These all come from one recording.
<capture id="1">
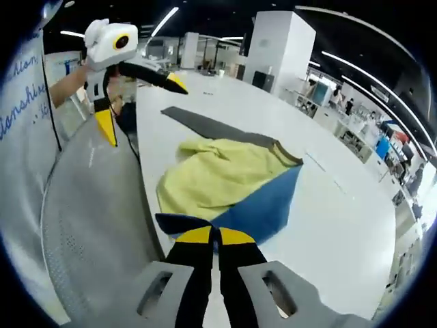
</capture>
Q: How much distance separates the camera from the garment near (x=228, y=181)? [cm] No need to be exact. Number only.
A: 33
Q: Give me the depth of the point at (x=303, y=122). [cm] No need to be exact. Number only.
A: 80
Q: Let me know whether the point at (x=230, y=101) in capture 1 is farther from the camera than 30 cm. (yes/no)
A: yes
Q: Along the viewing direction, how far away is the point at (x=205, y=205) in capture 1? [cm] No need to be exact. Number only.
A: 27
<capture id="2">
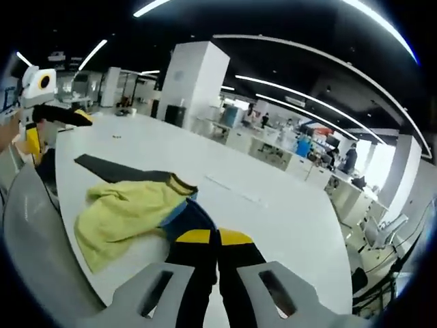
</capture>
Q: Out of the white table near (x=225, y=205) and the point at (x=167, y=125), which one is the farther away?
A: point at (x=167, y=125)
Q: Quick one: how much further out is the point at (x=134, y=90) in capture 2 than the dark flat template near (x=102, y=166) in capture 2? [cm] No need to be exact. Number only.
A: 605
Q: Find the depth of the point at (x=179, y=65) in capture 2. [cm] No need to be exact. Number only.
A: 273
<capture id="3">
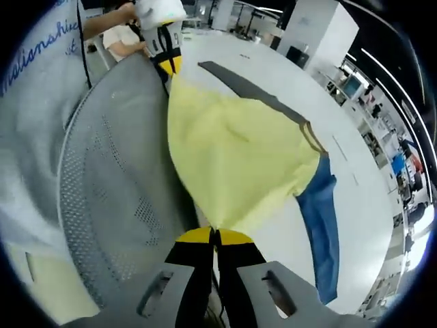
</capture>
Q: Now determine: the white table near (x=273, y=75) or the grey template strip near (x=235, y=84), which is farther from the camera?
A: white table
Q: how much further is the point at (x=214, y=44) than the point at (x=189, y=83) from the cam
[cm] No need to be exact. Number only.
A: 34
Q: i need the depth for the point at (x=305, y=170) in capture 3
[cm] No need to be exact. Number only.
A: 30
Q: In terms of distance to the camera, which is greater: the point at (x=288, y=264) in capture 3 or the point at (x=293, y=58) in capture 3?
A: point at (x=293, y=58) in capture 3
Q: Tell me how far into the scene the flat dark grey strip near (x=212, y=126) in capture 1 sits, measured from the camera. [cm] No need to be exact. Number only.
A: 52
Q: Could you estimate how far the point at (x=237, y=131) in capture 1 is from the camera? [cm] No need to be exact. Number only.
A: 52
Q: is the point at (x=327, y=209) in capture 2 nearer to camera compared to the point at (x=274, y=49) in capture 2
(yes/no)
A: yes
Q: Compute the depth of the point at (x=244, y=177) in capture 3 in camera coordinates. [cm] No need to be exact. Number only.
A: 26
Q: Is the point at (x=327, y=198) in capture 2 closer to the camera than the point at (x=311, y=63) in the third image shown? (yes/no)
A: yes
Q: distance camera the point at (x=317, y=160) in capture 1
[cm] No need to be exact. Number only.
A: 48
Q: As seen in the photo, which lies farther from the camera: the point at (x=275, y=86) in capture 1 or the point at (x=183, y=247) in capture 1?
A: point at (x=275, y=86) in capture 1
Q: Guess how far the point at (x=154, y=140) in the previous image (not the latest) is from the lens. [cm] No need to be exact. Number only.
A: 90
